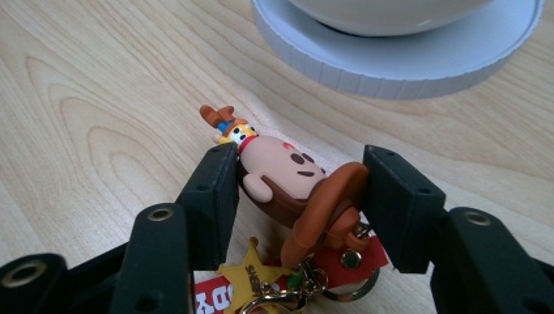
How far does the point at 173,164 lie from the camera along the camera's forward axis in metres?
0.139

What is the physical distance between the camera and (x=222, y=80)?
159 mm

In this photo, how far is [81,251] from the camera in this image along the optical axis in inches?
4.84

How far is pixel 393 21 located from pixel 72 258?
0.555 ft

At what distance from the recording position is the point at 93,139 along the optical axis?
14.6 centimetres

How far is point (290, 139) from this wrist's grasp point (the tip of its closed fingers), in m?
0.033

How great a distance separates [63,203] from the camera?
13.2cm

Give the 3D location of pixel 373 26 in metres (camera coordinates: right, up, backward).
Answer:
(0.042, 0.056, -0.122)

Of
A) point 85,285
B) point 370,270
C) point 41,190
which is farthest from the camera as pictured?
point 41,190

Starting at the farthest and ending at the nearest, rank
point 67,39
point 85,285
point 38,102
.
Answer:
1. point 67,39
2. point 38,102
3. point 85,285

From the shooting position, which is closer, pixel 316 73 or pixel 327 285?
pixel 327 285

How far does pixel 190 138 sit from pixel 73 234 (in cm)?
6.7

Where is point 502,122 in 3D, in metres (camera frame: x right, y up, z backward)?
(0.112, 0.017, -0.140)

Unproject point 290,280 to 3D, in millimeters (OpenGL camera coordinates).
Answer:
(4, -39, -89)

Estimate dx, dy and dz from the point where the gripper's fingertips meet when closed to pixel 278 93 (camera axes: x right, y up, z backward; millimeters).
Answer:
(-8, 41, -41)

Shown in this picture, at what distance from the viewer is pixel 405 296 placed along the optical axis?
0.110 metres

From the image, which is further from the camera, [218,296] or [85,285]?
[218,296]

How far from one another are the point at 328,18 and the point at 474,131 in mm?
90

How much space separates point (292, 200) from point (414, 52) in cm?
11.0

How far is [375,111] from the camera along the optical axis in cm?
14.6

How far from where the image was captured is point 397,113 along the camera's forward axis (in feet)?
0.476

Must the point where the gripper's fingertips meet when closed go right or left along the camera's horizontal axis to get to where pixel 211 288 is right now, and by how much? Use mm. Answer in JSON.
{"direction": "left", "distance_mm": 33}

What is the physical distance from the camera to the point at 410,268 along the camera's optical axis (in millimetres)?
76

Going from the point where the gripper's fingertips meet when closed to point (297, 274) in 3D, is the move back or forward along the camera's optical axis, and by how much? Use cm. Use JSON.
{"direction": "back", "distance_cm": 2.3}

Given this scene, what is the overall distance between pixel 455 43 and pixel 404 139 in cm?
5.8

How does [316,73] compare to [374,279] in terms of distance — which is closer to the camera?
[374,279]

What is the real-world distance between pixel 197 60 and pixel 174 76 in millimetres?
17
